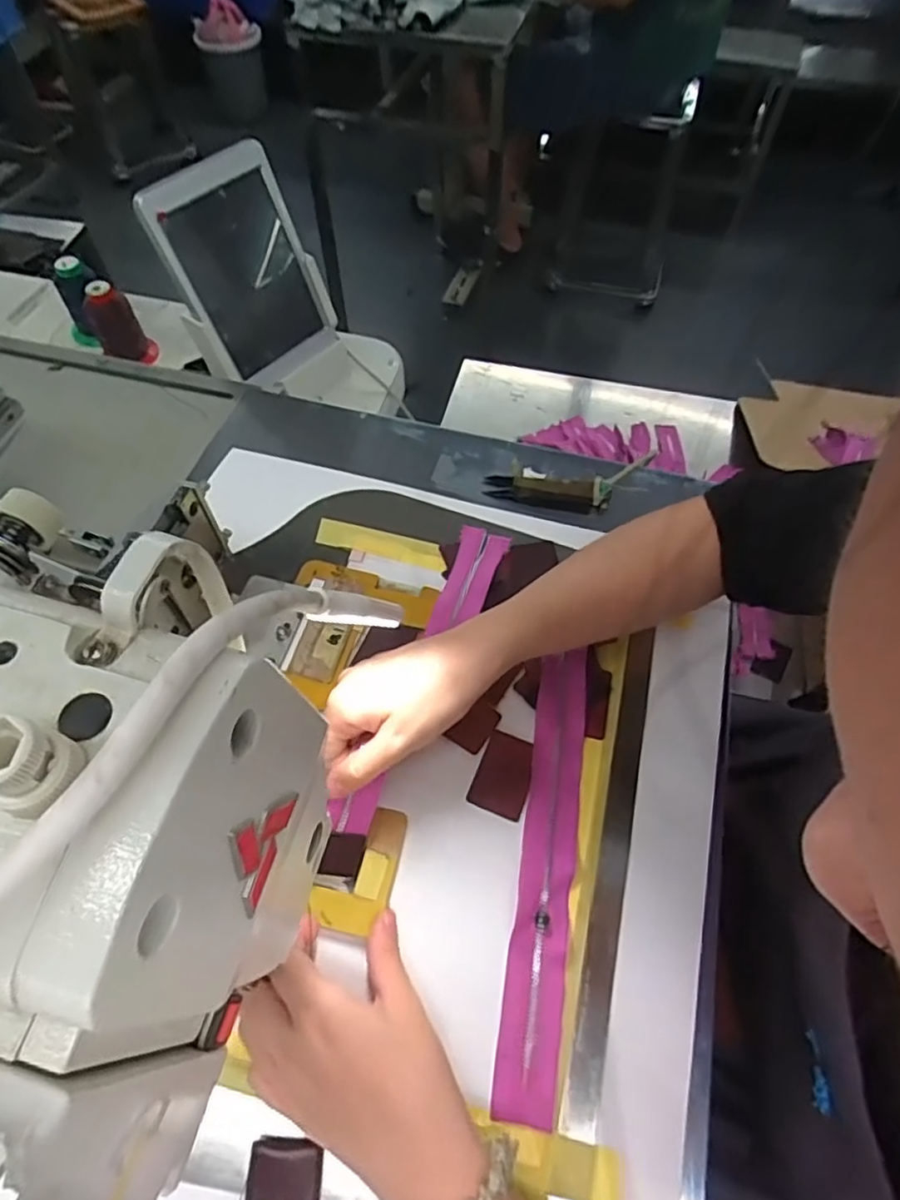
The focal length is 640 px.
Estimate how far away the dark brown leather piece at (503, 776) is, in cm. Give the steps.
Edge pixels: (519, 738), (490, 813)
True size ≈ 5.2 cm
Apparent size = √((519 − 490)² + (813 − 738)²) = 80 px
Depth = focal length × true size ÷ apparent size = 640 × 5.2 ÷ 80 = 41.6 cm
